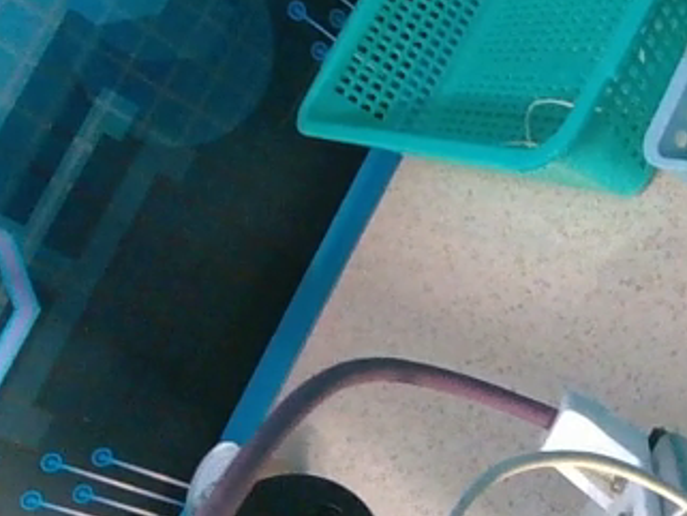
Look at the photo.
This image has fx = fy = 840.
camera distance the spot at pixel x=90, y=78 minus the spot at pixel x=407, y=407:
11.6 centimeters
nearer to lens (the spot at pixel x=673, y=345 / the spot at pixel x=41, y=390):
the spot at pixel x=673, y=345
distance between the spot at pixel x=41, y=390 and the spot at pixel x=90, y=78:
26.9 centimeters
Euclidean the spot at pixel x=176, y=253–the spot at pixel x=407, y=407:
28.5 centimeters
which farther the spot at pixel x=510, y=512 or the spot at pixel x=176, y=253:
the spot at pixel x=176, y=253
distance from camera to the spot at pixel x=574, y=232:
55.3 centimeters
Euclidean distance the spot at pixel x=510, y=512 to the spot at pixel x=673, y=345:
13.8 centimeters
